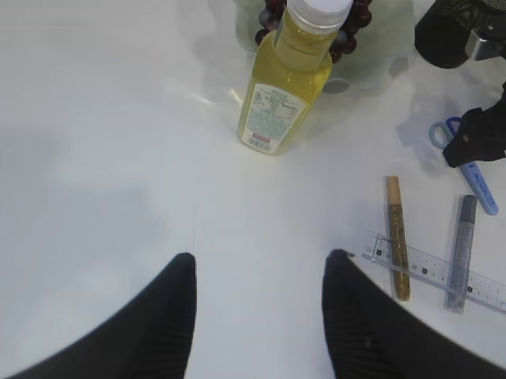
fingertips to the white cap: 7.4 inches
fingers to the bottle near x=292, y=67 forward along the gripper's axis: 7.9 inches
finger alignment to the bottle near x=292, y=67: 1.0 inches right, 1.8 inches up
